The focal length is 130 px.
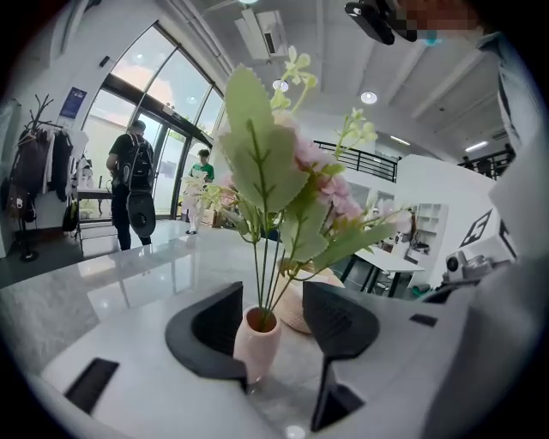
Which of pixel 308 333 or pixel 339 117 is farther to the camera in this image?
pixel 339 117

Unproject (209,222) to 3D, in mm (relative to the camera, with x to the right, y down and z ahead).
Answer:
(-1912, 100, 3605)

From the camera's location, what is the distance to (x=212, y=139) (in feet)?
12.974

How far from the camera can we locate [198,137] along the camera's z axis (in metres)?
3.305

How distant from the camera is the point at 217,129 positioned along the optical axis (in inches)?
157.11

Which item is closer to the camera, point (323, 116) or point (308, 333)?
point (308, 333)

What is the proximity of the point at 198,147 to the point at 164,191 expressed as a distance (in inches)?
71.64

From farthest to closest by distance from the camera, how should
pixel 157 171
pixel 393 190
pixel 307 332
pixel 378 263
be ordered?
pixel 393 190
pixel 157 171
pixel 378 263
pixel 307 332

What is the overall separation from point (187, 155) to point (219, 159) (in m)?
1.200

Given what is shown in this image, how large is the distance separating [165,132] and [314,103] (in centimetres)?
550.7

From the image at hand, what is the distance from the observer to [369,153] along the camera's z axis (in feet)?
13.491

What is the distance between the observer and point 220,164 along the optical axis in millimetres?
4343

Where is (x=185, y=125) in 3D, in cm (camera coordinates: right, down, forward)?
(-244.2, -258.5, 269.9)

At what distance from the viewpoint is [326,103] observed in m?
4.114

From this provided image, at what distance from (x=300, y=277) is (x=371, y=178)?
5384mm

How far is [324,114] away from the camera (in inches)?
167.42

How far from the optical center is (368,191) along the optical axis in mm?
4291
